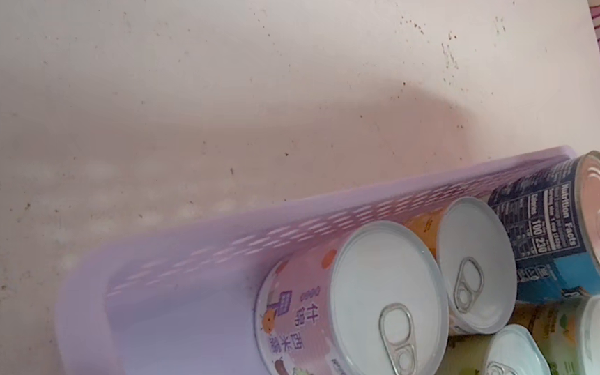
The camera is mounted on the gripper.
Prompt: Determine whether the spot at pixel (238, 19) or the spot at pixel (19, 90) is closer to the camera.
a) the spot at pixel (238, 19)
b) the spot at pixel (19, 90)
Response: b

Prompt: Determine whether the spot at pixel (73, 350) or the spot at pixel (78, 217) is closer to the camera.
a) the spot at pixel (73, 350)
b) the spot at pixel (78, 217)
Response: a

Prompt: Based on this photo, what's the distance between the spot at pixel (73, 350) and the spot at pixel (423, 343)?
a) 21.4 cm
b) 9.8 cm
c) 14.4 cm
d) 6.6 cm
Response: c

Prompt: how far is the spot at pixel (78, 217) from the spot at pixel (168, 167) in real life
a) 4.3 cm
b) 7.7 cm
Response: a

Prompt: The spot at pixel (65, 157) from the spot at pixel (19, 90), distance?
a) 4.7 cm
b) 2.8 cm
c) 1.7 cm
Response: b

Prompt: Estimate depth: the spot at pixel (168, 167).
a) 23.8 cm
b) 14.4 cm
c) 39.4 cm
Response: a

